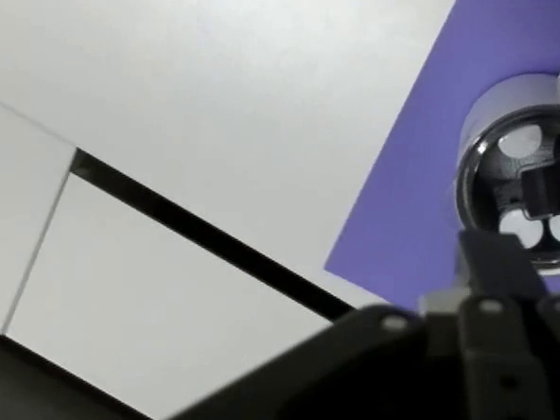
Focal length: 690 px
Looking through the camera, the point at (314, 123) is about 44 centimetres away.
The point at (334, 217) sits 46 centimetres from the camera.
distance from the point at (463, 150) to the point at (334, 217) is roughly 14 centimetres
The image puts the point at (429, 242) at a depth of 44 centimetres.
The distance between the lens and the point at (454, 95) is 41 centimetres.
